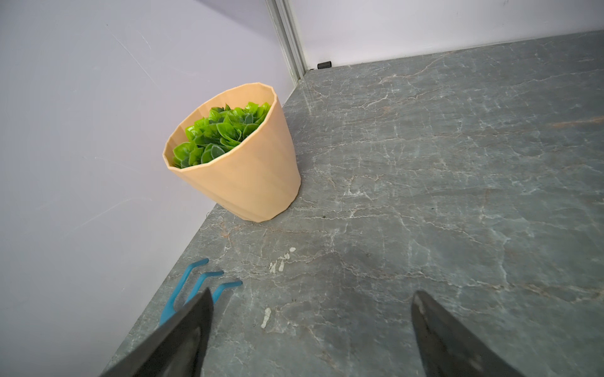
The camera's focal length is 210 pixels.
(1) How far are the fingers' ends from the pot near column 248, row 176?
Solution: 0.143 m
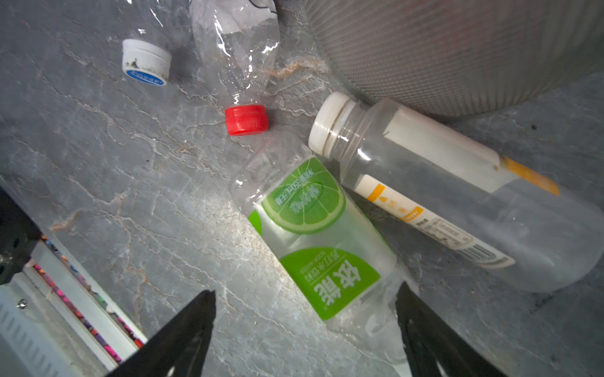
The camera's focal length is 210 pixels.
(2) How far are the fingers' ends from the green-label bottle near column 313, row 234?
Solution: 0.034 m
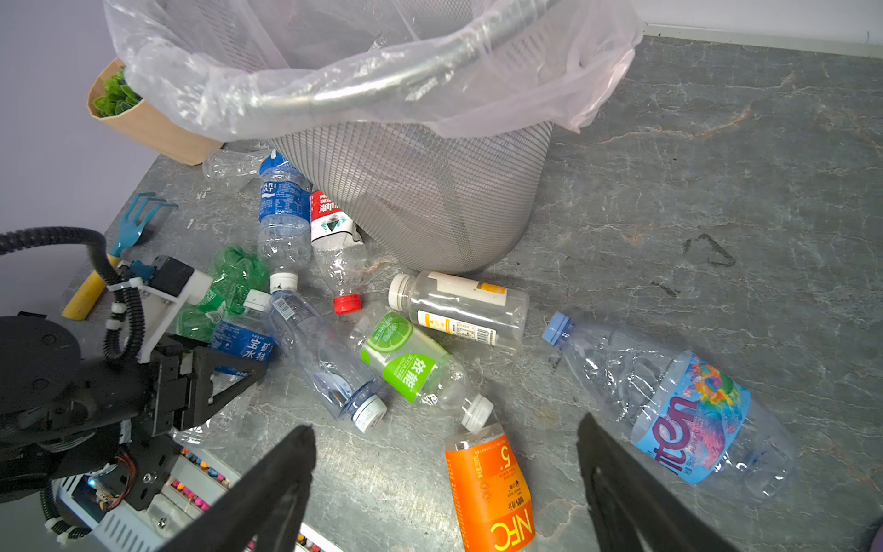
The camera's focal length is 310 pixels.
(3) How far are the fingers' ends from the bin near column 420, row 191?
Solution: 0.147 m
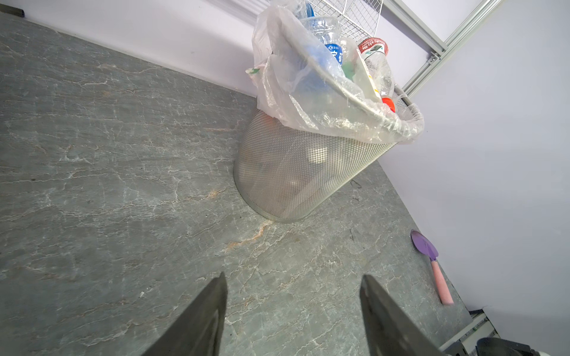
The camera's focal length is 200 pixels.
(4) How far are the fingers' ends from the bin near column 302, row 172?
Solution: 0.224 m
